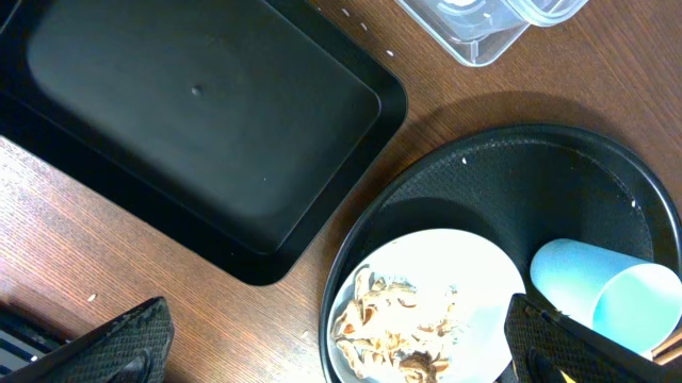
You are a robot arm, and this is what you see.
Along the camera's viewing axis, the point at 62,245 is 28 centimetres out.
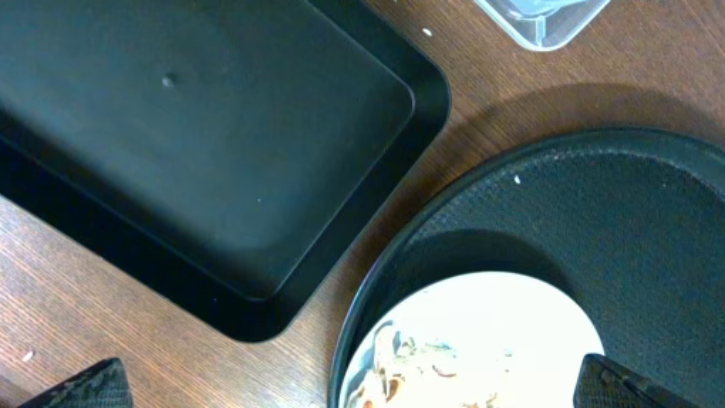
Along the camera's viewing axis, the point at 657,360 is 34 centimetres out.
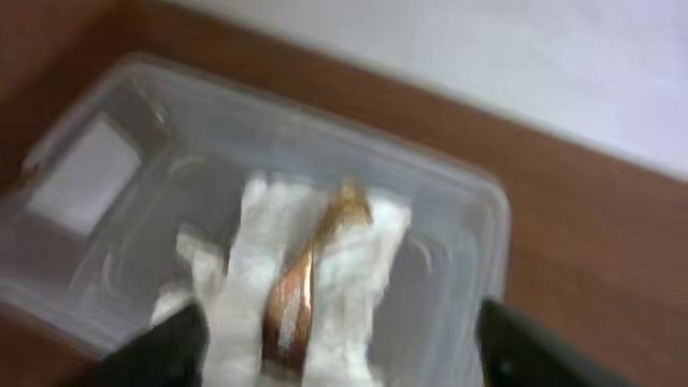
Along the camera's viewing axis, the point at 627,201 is 37 centimetres out.
